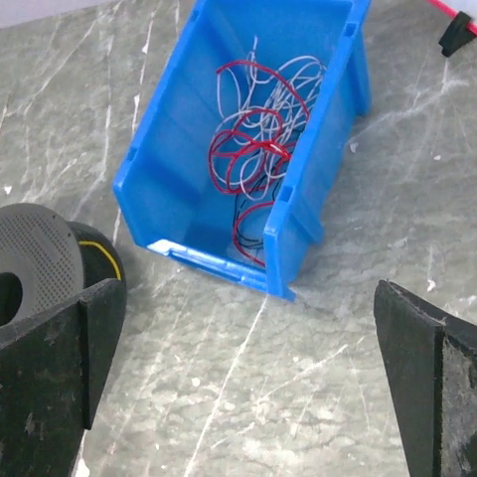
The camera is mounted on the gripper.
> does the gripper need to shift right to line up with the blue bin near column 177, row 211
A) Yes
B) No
B)
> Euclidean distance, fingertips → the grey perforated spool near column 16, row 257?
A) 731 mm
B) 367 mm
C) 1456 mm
B)
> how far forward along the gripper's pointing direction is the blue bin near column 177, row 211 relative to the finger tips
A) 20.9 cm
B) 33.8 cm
A)
